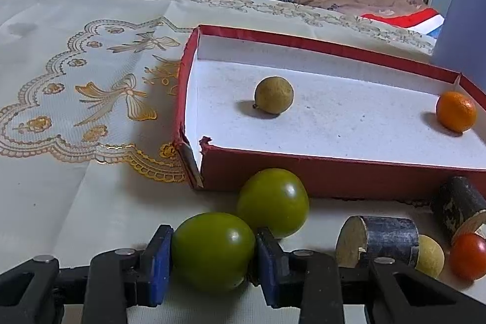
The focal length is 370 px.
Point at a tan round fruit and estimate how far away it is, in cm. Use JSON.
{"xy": [273, 96], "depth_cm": 26.8}
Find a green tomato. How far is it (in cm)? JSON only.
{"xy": [273, 199], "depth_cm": 15.7}
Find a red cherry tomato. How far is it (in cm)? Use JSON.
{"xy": [469, 255], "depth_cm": 16.1}
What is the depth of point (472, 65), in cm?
42.3
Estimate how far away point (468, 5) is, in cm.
40.8
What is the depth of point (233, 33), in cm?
33.7
